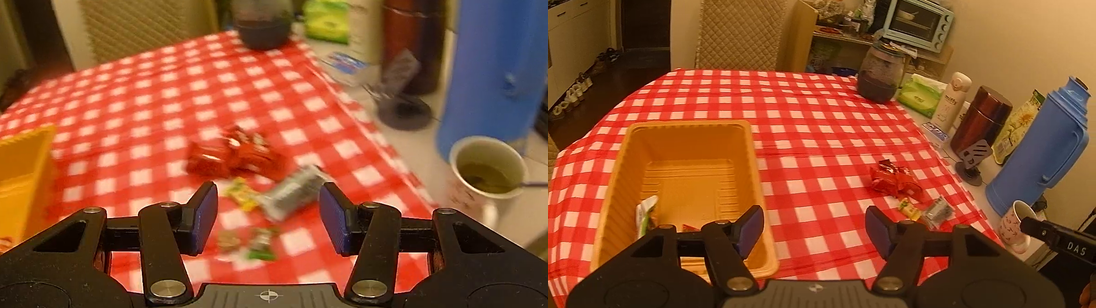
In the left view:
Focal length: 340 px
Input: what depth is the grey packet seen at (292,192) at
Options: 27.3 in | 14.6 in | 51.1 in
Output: 14.6 in
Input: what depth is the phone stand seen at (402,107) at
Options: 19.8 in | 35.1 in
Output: 19.8 in
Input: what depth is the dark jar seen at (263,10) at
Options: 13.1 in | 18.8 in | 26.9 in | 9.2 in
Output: 26.9 in
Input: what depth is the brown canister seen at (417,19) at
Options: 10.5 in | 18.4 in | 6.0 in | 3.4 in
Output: 18.4 in
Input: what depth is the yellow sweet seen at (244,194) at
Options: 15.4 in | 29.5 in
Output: 15.4 in
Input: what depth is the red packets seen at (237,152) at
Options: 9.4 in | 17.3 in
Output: 17.3 in
